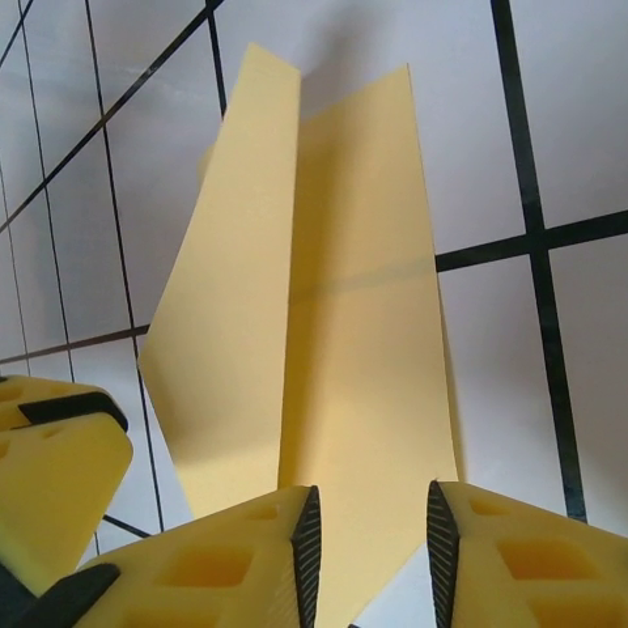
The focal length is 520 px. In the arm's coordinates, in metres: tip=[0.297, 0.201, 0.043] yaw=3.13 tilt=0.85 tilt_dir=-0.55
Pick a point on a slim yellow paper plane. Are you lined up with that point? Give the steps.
Slim yellow paper plane: pixel (268, 347)
Where the gripper would land if lowered vertically: (475, 463)
Error right in the image: about -0.053 m
Error up in the image: about 0.024 m
Image right, in the arm's axes = (cos(yaw), sin(yaw)) = (cos(3.13), sin(3.13)) = (-1.000, 0.012)
Image up, in the arm's axes = (-sin(yaw), cos(yaw)) = (-0.012, -1.000)
Move = error right * image right + error up * image up = -0.053 * (-1.000, 0.012) + 0.024 * (-0.012, -1.000) = (0.053, -0.025) m
Target = tip + move = (0.297, 0.201) + (0.053, -0.025) = (0.350, 0.176) m
Length of the move = sqrt(0.053^2 + (-0.025)^2) = 0.059 m
Lined up (within 0.02 m)? 0.059 >= 0.02, so no
